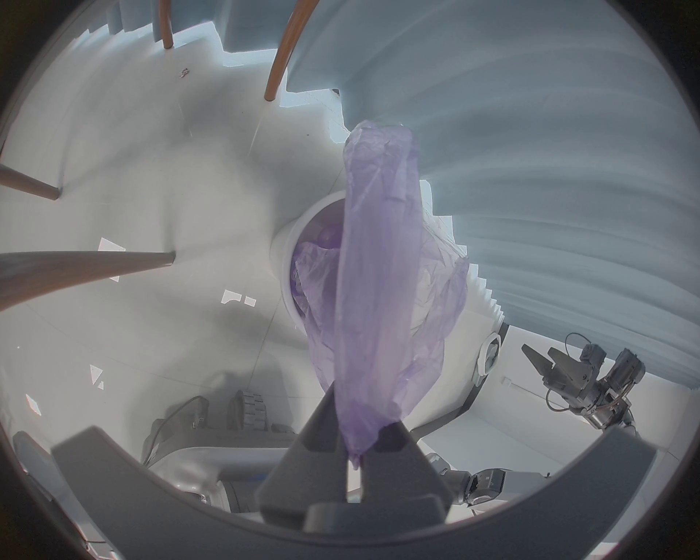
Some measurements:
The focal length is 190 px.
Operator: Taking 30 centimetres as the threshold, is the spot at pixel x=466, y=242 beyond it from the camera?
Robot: Yes.
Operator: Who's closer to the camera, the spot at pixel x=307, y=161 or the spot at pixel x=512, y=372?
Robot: The spot at pixel x=307, y=161.
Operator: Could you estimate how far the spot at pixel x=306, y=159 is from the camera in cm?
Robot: Approx. 39.6 centimetres.
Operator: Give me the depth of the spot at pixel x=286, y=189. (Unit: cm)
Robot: Approx. 39.1 centimetres.
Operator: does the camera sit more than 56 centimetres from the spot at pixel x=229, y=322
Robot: No.
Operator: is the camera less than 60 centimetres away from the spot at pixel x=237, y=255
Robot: Yes.
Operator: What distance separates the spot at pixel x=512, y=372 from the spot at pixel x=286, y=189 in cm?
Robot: Approx. 243.1 centimetres.
